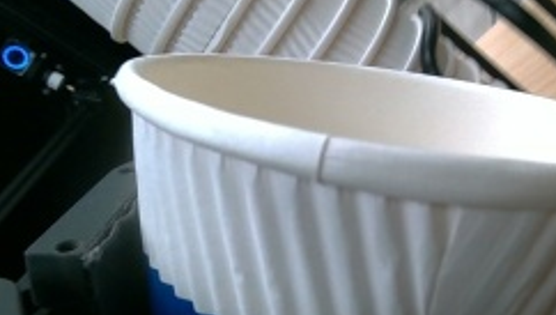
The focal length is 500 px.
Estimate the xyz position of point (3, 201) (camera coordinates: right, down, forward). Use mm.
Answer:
(-577, 92, 1105)

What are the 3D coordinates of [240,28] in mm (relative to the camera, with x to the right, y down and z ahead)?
(-13, -44, 172)

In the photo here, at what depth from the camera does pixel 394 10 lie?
0.19 meters

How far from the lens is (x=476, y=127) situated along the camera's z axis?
12.0 cm

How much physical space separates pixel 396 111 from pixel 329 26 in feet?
0.17

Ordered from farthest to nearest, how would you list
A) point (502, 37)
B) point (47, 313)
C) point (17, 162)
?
point (17, 162) > point (502, 37) > point (47, 313)

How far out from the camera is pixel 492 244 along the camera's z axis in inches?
1.82

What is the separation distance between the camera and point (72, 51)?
4.298 feet

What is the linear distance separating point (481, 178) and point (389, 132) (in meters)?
0.09

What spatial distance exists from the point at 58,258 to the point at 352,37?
0.439 feet

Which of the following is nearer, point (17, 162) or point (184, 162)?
point (184, 162)

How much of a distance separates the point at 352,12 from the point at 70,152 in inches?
47.52

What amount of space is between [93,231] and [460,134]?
89 millimetres

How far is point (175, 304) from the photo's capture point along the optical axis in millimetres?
63

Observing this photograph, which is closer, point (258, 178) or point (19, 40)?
point (258, 178)

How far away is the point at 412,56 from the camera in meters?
0.18

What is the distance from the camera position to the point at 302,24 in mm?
171

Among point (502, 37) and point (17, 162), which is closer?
point (502, 37)

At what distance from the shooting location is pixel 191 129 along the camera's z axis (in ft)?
0.17

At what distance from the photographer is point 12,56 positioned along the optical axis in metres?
1.29

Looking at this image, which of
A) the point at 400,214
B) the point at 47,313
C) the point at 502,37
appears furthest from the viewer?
the point at 502,37

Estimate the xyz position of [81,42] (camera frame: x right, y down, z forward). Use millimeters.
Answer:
(-505, -298, 1338)

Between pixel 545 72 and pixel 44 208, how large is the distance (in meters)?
1.11
